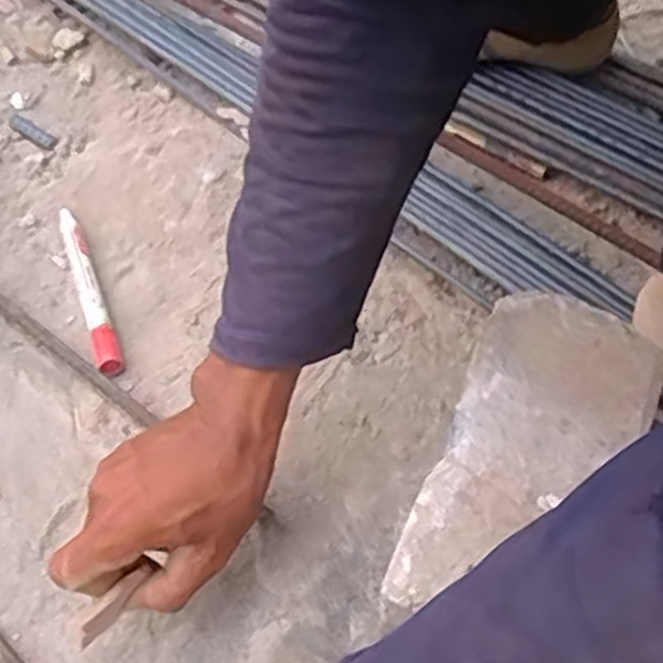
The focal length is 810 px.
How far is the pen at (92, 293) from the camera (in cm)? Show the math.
Opposite edges: (66, 208), (113, 377)
Physical span across the view ≈ 12.6 cm
Apparent span = sqrt((113 - 66)^2 + (377 - 208)^2) = 175 px
Distance = focal length * physical span / apparent span = 810 * 12.6 / 175 = 58.3 cm
